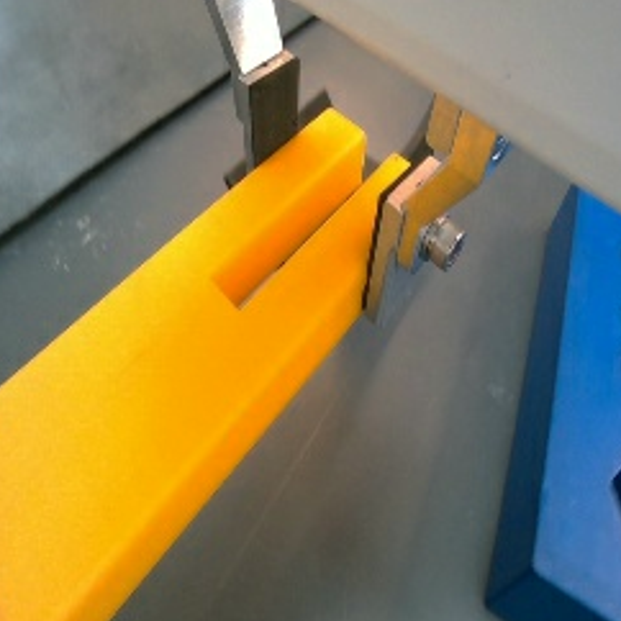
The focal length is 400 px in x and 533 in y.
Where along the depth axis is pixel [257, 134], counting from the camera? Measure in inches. roughly 5.4 inches
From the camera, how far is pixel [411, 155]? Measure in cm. roughly 26.6 centimetres
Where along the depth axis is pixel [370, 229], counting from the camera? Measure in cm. roughly 13.0 centimetres
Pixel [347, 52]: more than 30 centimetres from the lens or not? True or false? true
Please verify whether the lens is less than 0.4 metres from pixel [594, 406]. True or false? true
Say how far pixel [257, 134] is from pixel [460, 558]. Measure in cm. roughly 17.6 centimetres
